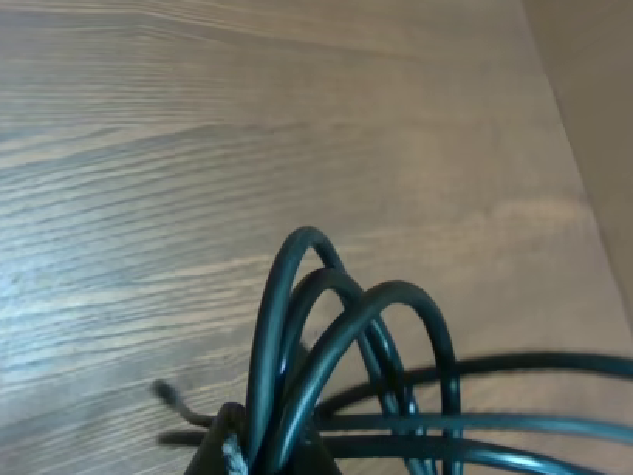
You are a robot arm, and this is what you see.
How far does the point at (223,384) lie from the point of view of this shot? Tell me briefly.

Estimated at 0.381 m.

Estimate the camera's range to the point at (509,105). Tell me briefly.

Close to 0.728 m.

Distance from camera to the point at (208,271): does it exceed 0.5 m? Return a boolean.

False

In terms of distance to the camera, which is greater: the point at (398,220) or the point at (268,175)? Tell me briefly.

The point at (398,220).

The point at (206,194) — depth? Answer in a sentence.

That's 0.413 m.

